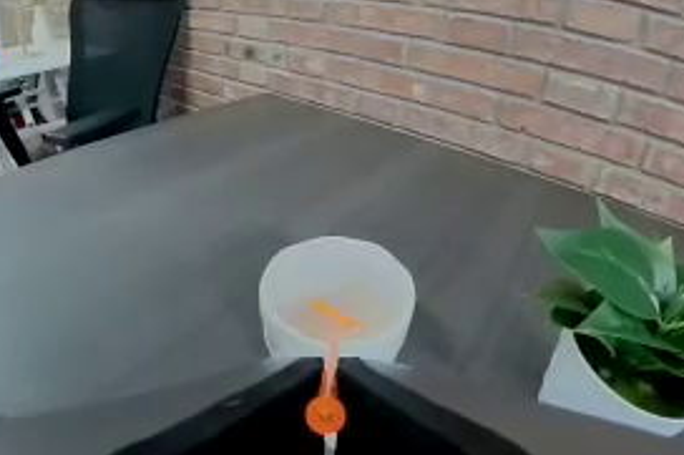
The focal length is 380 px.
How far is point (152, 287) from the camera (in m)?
0.329
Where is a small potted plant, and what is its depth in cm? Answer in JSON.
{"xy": [655, 338], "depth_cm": 16.3}
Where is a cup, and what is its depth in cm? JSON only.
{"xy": [353, 277], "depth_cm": 26.4}
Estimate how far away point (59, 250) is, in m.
0.356
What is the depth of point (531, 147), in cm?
58.6
